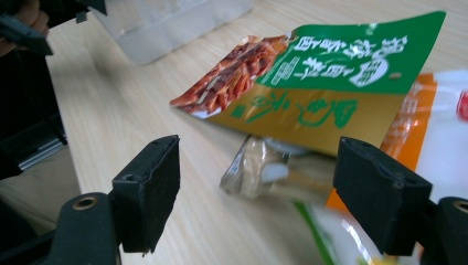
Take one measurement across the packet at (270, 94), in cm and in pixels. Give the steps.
Real span ~ 22.7 cm
Edges: (172, 105), (413, 80)
Span in pixels = sqrt((413 - 172)**2 + (105 - 80)**2) = 242 px
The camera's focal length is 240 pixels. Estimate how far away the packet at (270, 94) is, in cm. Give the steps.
Depth = focal length * real span / span in pixels = 240 * 22.7 / 242 = 22.5 cm
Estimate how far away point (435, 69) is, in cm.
25.4
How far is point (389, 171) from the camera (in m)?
0.069
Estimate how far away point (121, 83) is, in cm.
33.8
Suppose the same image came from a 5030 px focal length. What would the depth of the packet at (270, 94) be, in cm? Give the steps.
Depth = focal length * real span / span in pixels = 5030 * 22.7 / 242 = 471.8 cm
